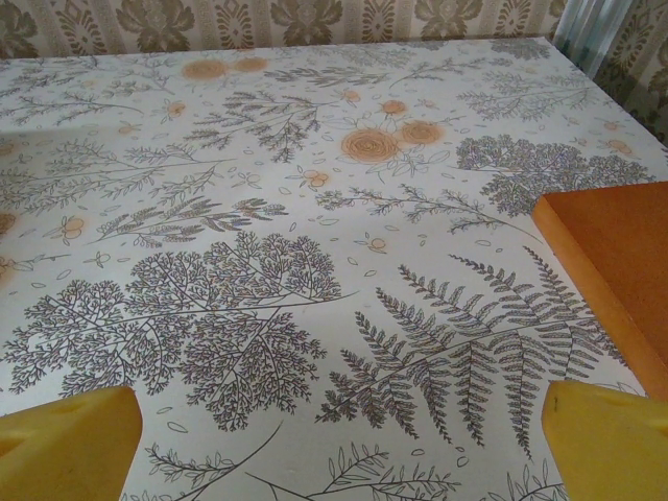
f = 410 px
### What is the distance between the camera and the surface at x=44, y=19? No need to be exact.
approximately 0.37 metres

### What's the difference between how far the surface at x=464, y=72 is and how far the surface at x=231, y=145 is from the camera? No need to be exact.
approximately 0.08 metres

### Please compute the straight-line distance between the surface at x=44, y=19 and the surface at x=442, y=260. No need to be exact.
approximately 0.42 metres

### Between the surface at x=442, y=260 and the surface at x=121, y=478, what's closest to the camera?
the surface at x=121, y=478

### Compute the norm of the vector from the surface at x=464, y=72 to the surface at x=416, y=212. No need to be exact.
approximately 0.19 metres

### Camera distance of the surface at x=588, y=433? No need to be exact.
approximately 0.08 metres

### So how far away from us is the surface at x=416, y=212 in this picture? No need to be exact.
approximately 0.24 metres

